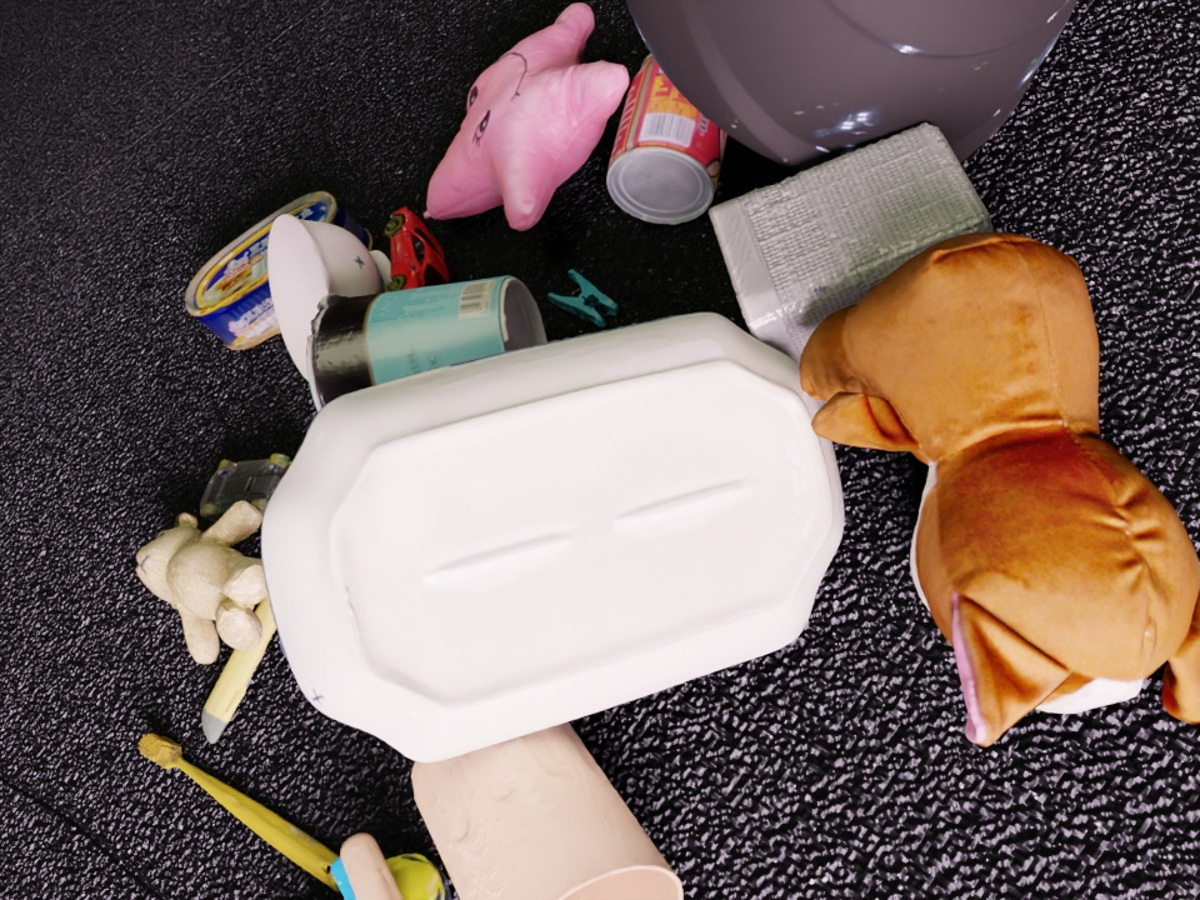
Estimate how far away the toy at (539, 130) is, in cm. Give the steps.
Opposite edges: (588, 4), (443, 220)
Real span ≈ 17.7 cm
Apparent span = √((588 - 443)² + (220 - 4)²) = 260 px
Focal length ≈ 1150 px
Depth = focal length · real span / apparent span = 1150 · 17.7 / 260 = 78.3 cm
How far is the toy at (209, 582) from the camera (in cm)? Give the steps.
Opposite edges: (195, 518), (195, 661)
Real span ≈ 8.8 cm
Apparent span = 661 - 518 = 143 px
Depth = focal length · real span / apparent span = 1150 · 8.8 / 143 = 70.8 cm
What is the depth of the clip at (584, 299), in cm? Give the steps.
Opposite edges: (567, 272), (618, 313)
Real span ≈ 4.0 cm
Apparent span = √((618 - 567)² + (313 - 272)²) = 65 px
Depth = focal length · real span / apparent span = 1150 · 4.0 / 65 = 70.8 cm
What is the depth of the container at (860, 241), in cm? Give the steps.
Opposite edges: (734, 291), (977, 194)
Real span ≈ 12.9 cm
Apparent span = √((977 - 734)² + (291 - 194)²) = 262 px
Depth = focal length · real span / apparent span = 1150 · 12.9 / 262 = 56.6 cm
